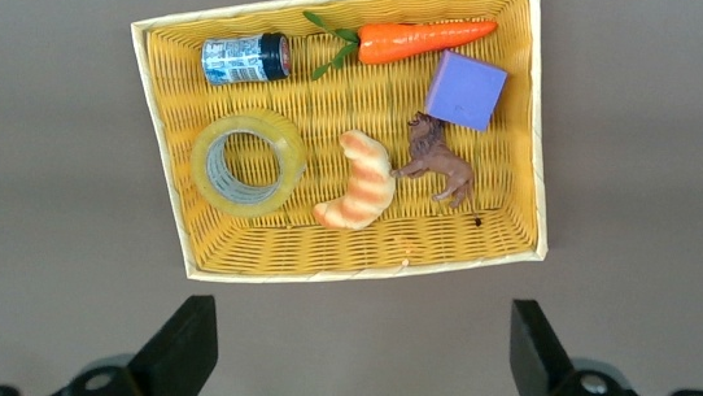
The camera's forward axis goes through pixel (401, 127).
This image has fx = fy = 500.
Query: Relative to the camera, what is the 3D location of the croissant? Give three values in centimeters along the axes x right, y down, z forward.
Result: (-3.4, 6.7, 54.4)
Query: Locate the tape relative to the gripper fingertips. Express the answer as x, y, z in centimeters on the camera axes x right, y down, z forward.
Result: (-18.3, 0.5, 37.6)
